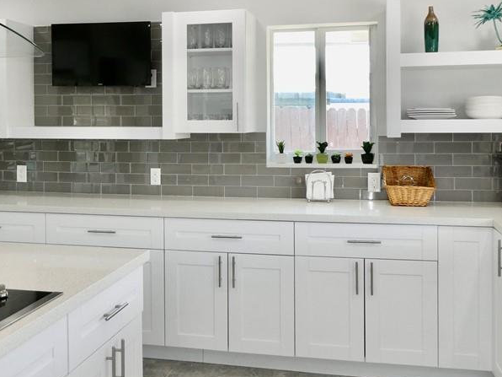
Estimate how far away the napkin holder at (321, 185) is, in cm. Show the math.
Endpoints: (319, 170), (319, 201)
Actual span ≈ 19.7 cm
Span in pixels = 201 - 170 = 31 px
Focal length ≈ 600 px
Distance from the camera = focal length × actual span / span in pixels = 600 × 19.7 / 31 = 381.3 cm
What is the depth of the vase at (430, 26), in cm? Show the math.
Endpoints: (431, 5), (431, 52)
Actual span ≈ 27.9 cm
Span in pixels = 52 - 5 = 47 px
Distance from the camera = focal length × actual span / span in pixels = 600 × 27.9 / 47 = 356.2 cm
